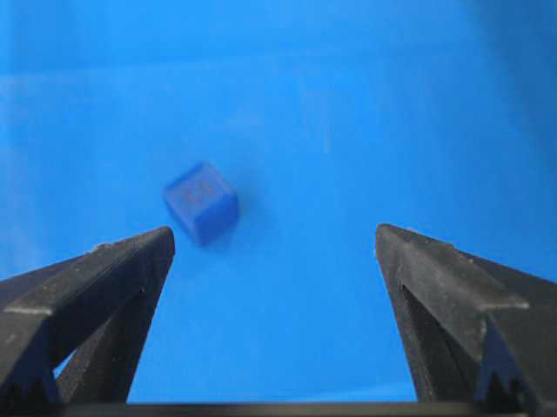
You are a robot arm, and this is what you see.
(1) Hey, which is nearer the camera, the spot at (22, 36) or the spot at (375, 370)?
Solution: spot at (375, 370)
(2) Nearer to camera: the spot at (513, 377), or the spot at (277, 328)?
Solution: spot at (513, 377)
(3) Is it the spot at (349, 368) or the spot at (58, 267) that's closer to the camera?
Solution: spot at (58, 267)
